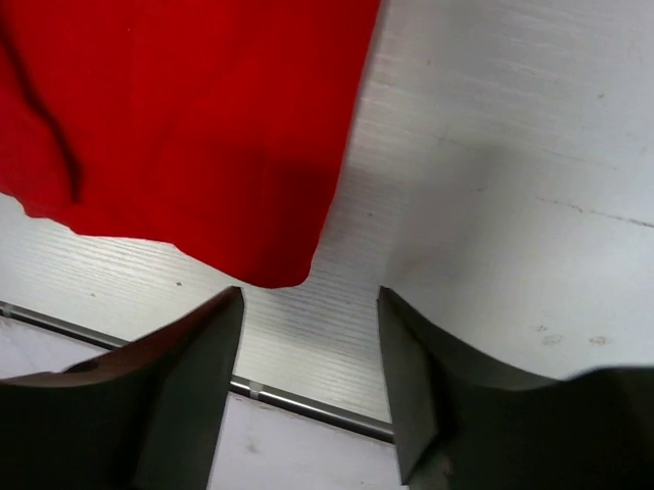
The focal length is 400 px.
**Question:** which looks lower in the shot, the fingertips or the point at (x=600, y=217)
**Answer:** The fingertips

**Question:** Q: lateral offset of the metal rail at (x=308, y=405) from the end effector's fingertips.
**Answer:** Left: 0.4 centimeters

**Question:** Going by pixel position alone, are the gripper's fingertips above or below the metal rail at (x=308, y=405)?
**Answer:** Above

